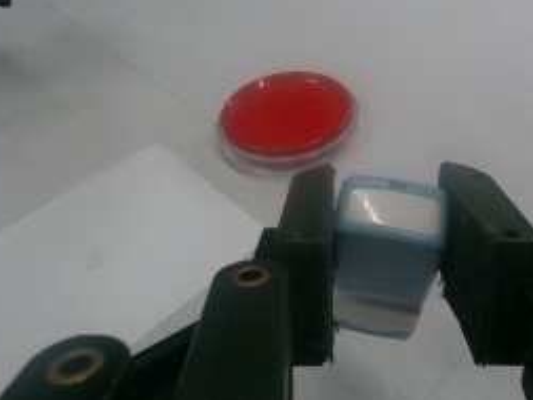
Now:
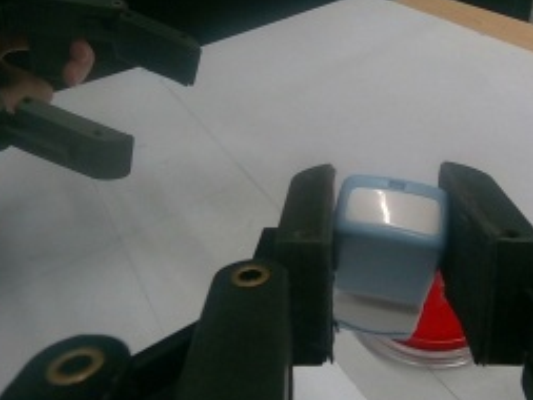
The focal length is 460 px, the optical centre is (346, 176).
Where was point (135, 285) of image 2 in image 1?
[24, 157]
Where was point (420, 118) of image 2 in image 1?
[293, 7]
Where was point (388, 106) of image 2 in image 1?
[265, 0]
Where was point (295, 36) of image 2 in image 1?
out of view
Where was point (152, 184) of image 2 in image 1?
[35, 81]
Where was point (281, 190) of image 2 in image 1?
[163, 72]
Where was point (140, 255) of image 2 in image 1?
[26, 136]
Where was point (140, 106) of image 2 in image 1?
[16, 21]
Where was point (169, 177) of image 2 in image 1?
[52, 74]
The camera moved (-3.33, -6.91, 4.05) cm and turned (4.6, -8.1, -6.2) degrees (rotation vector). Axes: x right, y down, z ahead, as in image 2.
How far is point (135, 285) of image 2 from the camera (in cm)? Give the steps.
Same point in image 1: (24, 157)
Lens distortion: small
Without the rotation = (24, 157) rotated by (-4.6, 8.1, 6.2) degrees = (115, 166)
Parallax in y = 166 - 285 = -119 px
Pixels from centre = 166 - 176 = -10 px
Depth = (focal length * move down - pixels from centre * move ahead) / parallax = (460 * (-6.91) - (-10) * 4.05) / (-119) = (-3178.6 - (-40.5)) / (-119) = -3138.1 / (-119) = 26.4 cm
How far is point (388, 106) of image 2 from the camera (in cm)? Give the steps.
Same point in image 1: (265, 0)
Lens distortion: small
Without the rotation = (265, 0) rotated by (-4.6, 8.1, 6.2) degrees = (349, 39)
Parallax in y = 39 - 106 = -67 px
Pixels from centre = 39 - 176 = -137 px
Depth = (focal length * move down - pixels from centre * move ahead) / parallax = (460 * (-6.91) - (-137) * 4.05) / (-67) = (-3178.6 - (-554.85)) / (-67) = -2623.75 / (-67) = 39.2 cm
